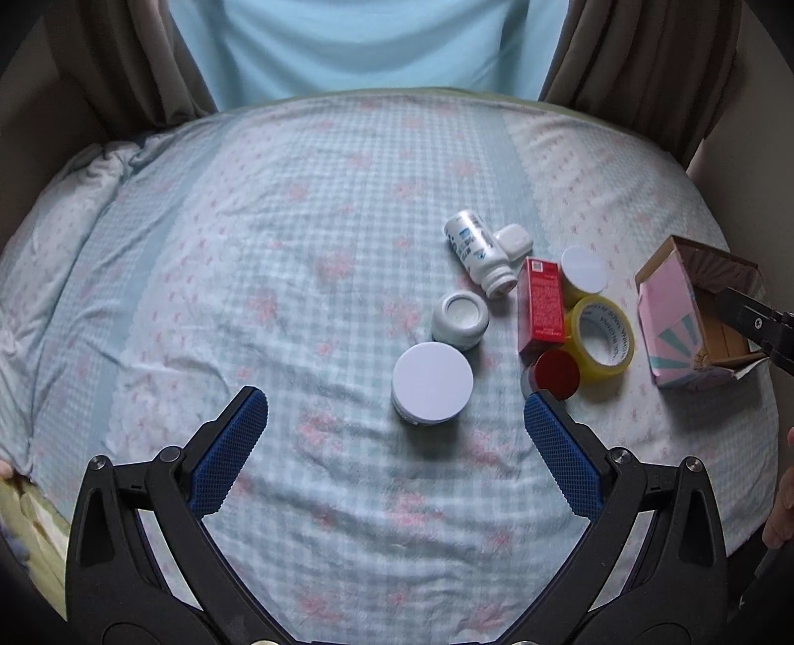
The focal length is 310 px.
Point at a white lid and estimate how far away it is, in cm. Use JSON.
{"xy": [431, 377], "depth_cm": 24.8}
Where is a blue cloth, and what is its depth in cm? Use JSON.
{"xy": [249, 63], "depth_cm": 68.0}
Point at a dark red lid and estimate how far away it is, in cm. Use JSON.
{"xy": [555, 372], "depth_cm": 26.4}
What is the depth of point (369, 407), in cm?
28.5
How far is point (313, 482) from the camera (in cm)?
24.6
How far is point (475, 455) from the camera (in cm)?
26.0
